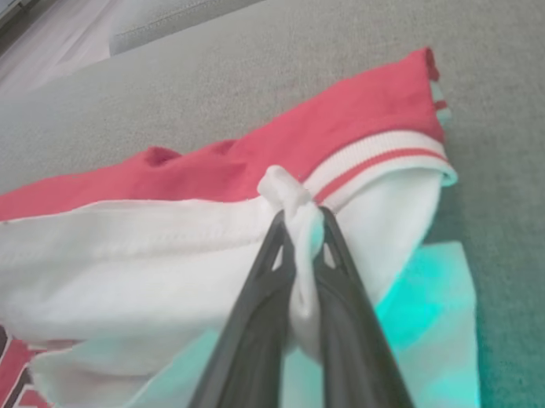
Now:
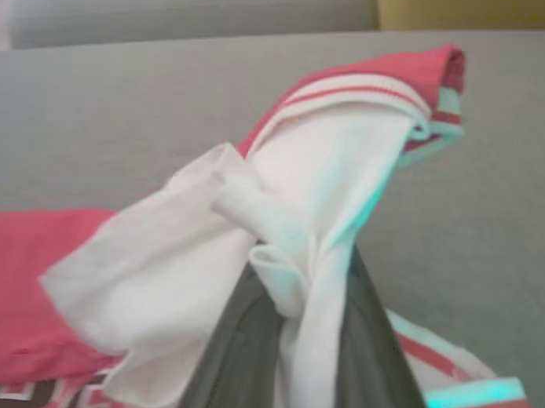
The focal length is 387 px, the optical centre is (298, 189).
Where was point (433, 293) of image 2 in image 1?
out of view
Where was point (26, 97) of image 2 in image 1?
[124, 81]
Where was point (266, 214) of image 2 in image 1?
moved
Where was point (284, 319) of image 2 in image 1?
moved
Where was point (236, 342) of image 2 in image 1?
on the gripper
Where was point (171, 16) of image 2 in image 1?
out of view
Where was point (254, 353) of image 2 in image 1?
on the gripper
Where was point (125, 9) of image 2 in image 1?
out of view
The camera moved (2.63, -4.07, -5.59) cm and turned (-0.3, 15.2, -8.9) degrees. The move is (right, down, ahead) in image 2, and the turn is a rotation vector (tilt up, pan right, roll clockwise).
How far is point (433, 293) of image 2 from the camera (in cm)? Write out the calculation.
Match in image 1: out of view, so can't triangulate
Depth by eye ~ 20.2 cm
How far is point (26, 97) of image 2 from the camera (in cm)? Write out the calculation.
Match in image 1: (124, 81)
Lens distortion: small
With the camera's turn undone = (124, 81) rotated by (0.3, -15.2, 8.9) degrees = (4, 21)
Disparity in y = 21 - 97 = -76 px
Pixels from centre = 21 - 189 = -168 px
Depth = (focal length * move down - pixels from centre * move ahead) / disparity = (387 * (-4.07) - (-168) * (-5.59)) / (-76) = (-1575.09 - 939.12) / (-76) = -2514.21 / (-76) = 33.1 cm
